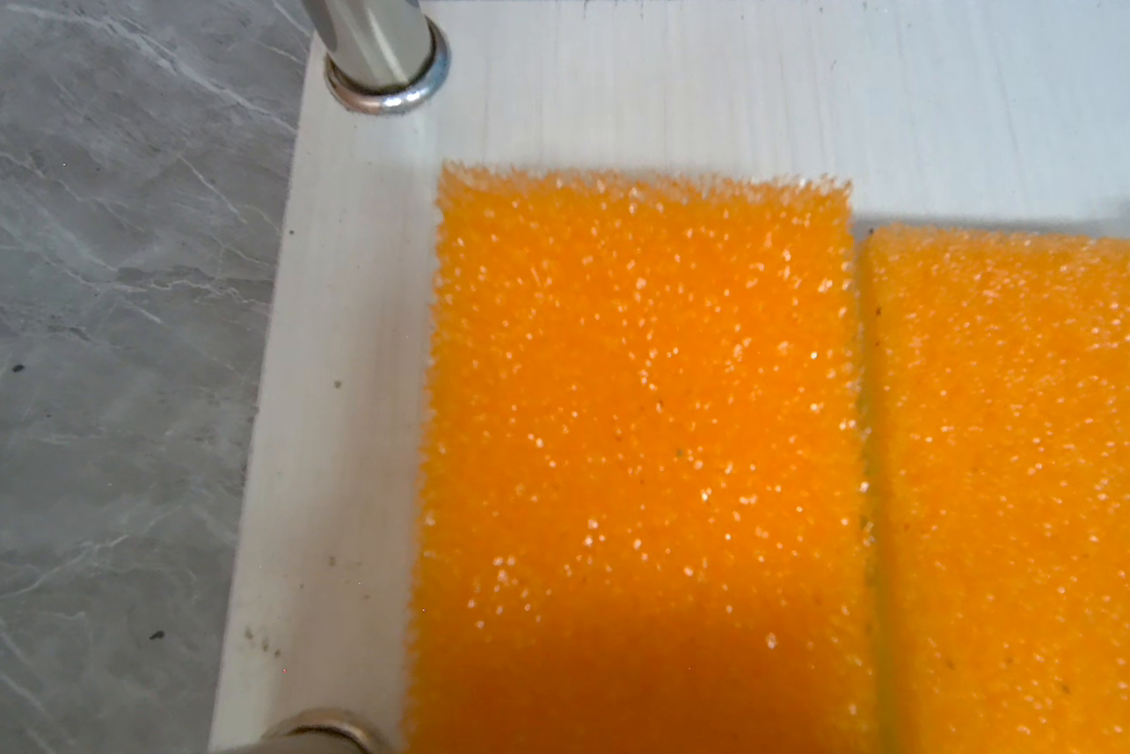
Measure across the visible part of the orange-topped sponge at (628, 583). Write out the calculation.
Physical size ≈ 6.8 cm
Opposite edges: (415, 584), (867, 583)
Size in the image = √((867 − 415)² + (584 − 583)²) = 452 px
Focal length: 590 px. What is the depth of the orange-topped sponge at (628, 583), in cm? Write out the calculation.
Depth = focal length × physical size / size in the image = 590 × 6.8 / 452 = 8.9 cm
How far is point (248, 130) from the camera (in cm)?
22.3
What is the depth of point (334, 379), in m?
0.129
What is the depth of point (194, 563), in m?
0.182
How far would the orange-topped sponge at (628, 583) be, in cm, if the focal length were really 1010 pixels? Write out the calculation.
Depth = focal length × physical size / size in the image = 1010 × 6.8 / 452 = 15.2 cm
